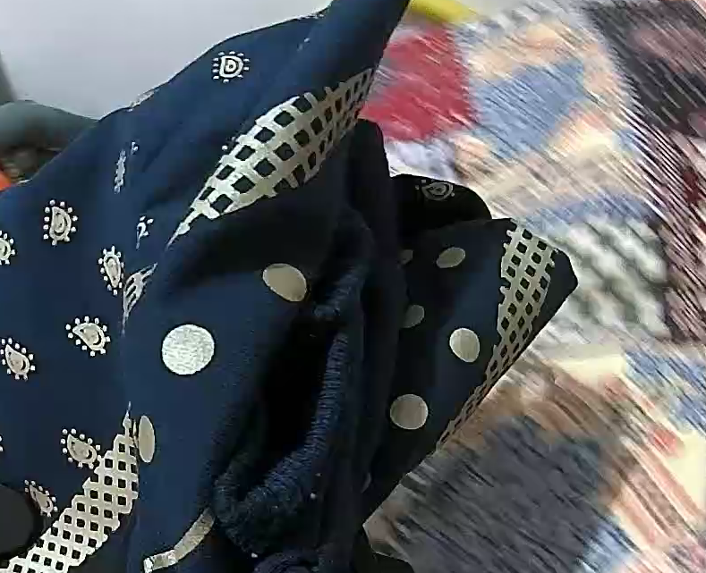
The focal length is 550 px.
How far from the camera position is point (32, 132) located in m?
1.27

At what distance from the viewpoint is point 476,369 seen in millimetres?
122

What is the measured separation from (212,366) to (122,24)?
4.731ft

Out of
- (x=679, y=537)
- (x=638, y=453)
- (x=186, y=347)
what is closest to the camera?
(x=186, y=347)

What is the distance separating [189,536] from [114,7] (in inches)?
57.16

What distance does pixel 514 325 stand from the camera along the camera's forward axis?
13.0 centimetres

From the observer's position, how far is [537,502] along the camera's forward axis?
0.22 m

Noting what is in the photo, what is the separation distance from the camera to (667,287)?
0.978 ft

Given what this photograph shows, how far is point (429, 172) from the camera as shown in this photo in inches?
18.26

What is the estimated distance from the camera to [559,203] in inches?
13.55

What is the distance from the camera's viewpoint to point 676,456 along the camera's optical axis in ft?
0.68

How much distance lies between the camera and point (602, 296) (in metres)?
0.30

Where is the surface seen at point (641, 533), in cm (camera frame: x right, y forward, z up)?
(12.4, 18.9, -9.3)

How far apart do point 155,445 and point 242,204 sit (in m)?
0.04

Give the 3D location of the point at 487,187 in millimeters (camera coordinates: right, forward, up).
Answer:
(103, 407, 76)

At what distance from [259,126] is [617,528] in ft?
0.67

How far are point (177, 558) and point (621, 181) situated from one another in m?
0.34

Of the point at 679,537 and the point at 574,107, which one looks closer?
the point at 679,537

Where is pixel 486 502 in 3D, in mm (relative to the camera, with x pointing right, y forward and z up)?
(64, 232, -94)

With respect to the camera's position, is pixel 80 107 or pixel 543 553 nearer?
pixel 543 553

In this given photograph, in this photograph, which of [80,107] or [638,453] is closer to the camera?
[638,453]

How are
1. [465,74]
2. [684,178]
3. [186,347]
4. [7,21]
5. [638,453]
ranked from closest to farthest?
[186,347] < [638,453] < [684,178] < [465,74] < [7,21]
